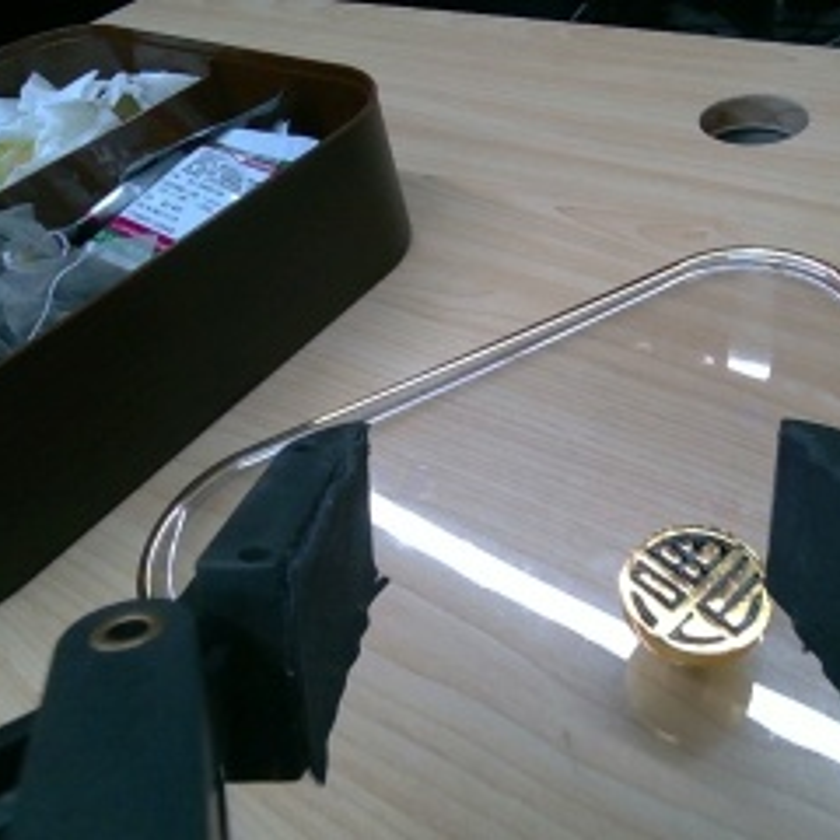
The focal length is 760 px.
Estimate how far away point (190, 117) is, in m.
0.35
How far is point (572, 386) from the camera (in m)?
0.26
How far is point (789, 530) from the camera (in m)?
0.10
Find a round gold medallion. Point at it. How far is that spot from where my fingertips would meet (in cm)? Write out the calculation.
Where the fingertips would meet: at (565, 478), depth ≈ 11.2 cm
Round gold medallion: at (694, 603), depth ≈ 16.8 cm
Ahead = object depth - fingertip depth = 16.8 - 11.2 = 5.6 cm
Right of the fingertips ≈ 3.3 cm
Down from the fingertips ≈ 3.2 cm
Straight-line distance = √(ahead² + right² + down²) = √(5.6² + 3.3² + 3.2²) = 7.2 cm
